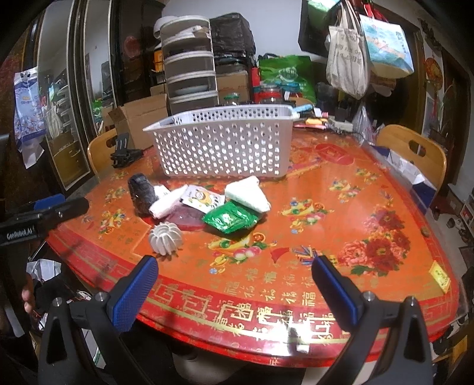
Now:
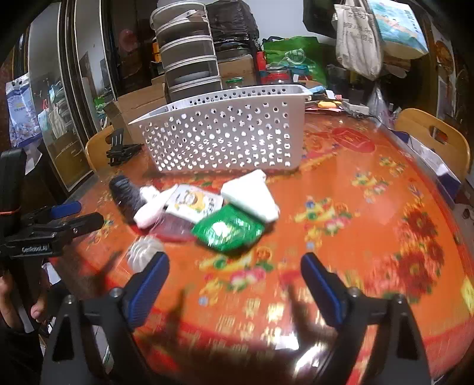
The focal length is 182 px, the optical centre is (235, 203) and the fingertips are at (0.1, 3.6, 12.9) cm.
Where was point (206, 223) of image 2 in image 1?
[213, 213]
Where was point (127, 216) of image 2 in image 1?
[142, 208]
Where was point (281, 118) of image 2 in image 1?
[273, 136]
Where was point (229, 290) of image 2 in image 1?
[233, 263]
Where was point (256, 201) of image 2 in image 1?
[253, 198]
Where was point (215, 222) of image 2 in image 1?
[221, 213]
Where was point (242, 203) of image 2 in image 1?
[242, 200]
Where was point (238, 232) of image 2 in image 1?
[239, 221]
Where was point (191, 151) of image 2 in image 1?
[198, 158]
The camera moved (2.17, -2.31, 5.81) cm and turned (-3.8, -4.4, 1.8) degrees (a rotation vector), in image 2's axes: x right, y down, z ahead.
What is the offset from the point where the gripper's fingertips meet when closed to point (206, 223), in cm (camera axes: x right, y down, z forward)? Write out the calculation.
In image 1: (213, 213)
Lens distortion: small
With the camera's turn undone = (213, 213) rotated by (3.8, 4.4, -1.8) degrees = (227, 201)
Parallax in y = 201 − 223 = -22 px
Pixels from centre = 201 − 203 = -2 px
Depth = (focal length × move down − pixels from centre × move ahead) / parallax = (182 × (-2.31) − (-2) × 5.81) / (-22) = (-420.42 − (-11.62)) / (-22) = -408.8 / (-22) = 18.6 cm
Right of the camera = (x − centre x) × depth / focal length = (206 − 235) × 18.6 / 182 = -3.0 cm
Down from the camera = (y − centre y) × depth / focal length = (223 − 203) × 18.6 / 182 = 2.0 cm
Offset = (right, down, depth) − fingertips = (-3.0, 2.0, 18.6) − (0.1, 3.6, 12.9) = (-3.1, -1.6, 5.7) cm
Between the fingers? no
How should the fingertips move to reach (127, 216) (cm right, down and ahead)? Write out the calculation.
In image 1: (142, 208)
Lens distortion: too large to triangulate
Estimated depth ≈ 22.9 cm
Right of the camera ≈ -15.4 cm
Down from the camera ≈ 1.8 cm
Offset = (right, down, depth) − fingertips = (-15.4, 1.8, 22.9) − (0.1, 3.6, 12.9) = (-15.5, -1.8, 10.0) cm
Between the fingers? no
